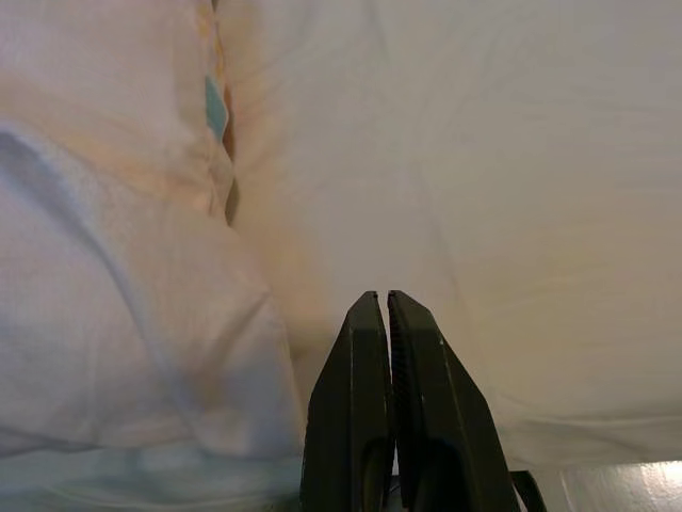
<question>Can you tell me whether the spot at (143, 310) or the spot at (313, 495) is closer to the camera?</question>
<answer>the spot at (313, 495)</answer>
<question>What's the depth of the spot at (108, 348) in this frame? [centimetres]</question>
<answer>13.9 centimeters</answer>
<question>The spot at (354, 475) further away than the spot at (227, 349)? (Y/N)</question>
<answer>N</answer>
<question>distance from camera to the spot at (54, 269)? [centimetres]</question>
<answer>13.6 centimeters</answer>
